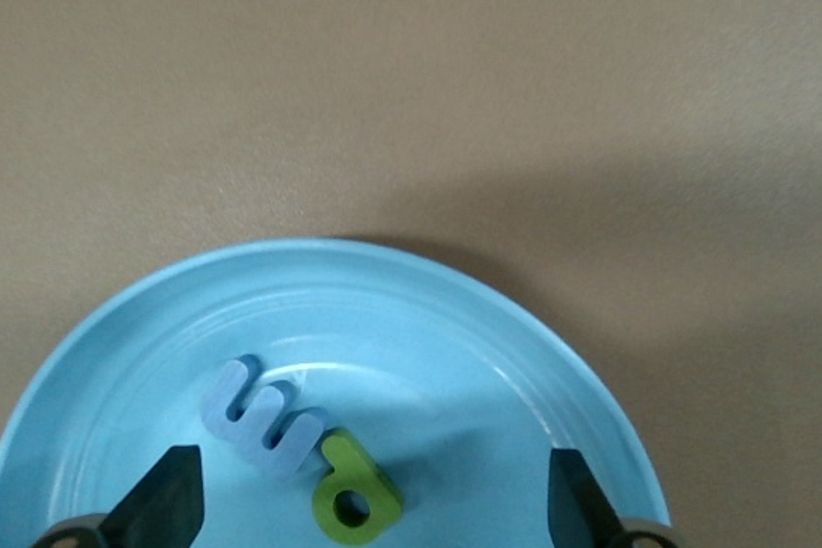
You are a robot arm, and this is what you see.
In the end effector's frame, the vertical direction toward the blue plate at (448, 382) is up.
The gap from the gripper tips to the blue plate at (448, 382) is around 36 millimeters.
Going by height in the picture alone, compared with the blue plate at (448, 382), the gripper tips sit lower.
